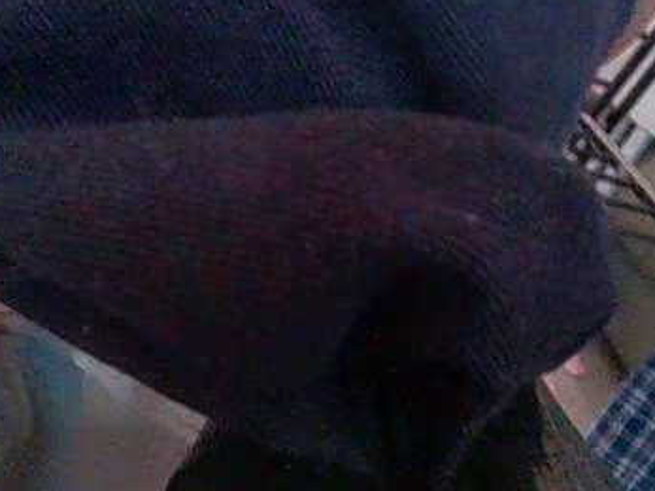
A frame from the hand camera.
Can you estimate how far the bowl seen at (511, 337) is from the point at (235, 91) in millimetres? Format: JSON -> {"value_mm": null}
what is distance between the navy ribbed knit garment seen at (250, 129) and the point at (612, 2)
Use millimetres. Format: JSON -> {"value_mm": 38}
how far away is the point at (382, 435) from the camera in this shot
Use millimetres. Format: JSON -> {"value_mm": 59}
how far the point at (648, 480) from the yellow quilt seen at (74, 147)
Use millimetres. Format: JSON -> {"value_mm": null}
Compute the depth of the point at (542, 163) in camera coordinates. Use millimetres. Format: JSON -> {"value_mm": 61}
